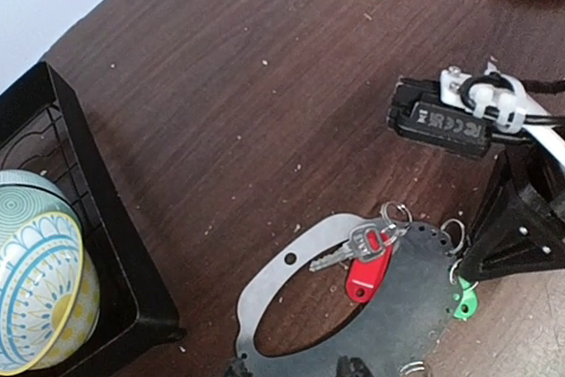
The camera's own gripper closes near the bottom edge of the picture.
How much reach is still needed along the approach axis to get level with the silver key at x=357, y=247?

Around 16 cm.

How much reach is still needed along the approach axis to get level with the red-tagged key at x=365, y=275?

Around 14 cm.

How much reach is still needed along the approach axis to get level with the green tag?

Around 11 cm.

L/R offset to the red-tagged key at x=365, y=275 from the tips?

5 cm right.

Does the silver key at x=357, y=247 lie left or right of the jaws?

Right.

Is the green tag on the left or right of the gripper as seen in the photo?

Right.

